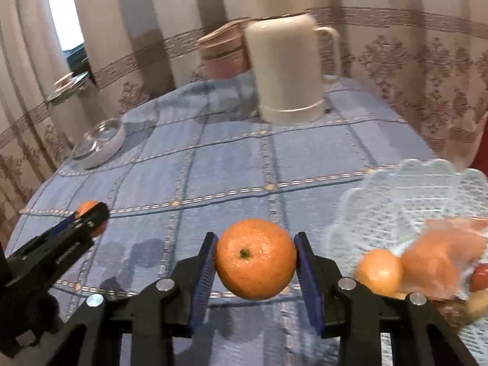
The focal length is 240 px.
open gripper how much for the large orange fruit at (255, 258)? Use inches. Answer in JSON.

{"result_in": 1.4}

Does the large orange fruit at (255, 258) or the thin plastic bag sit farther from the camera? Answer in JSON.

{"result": "thin plastic bag"}

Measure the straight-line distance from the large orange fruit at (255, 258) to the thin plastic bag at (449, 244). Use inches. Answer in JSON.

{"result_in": 5.7}

